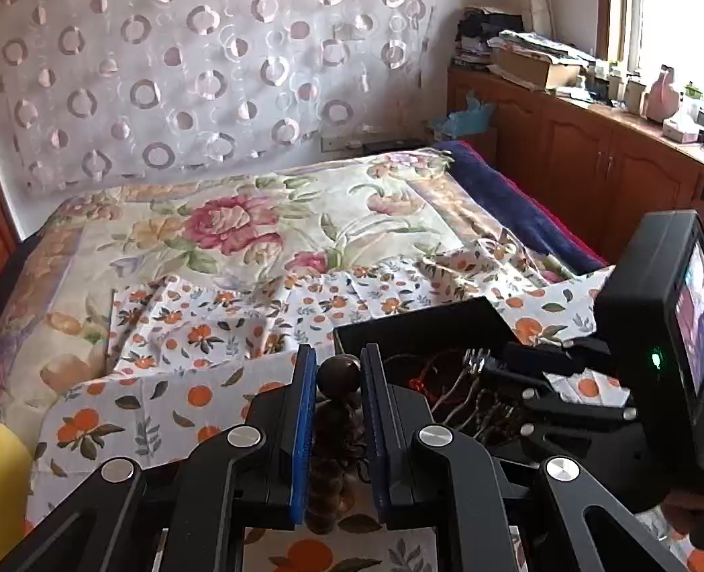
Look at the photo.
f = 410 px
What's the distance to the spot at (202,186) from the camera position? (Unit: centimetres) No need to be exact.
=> 127 cm or so.
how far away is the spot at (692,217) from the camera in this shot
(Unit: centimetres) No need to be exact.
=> The camera is 14 cm from the spot at (692,217).
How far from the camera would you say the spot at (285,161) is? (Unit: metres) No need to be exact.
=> I'd estimate 2.07 m.
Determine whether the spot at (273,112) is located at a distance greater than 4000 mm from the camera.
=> no
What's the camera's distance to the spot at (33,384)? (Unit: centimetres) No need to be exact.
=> Maybe 54 cm.
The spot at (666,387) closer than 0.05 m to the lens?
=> no
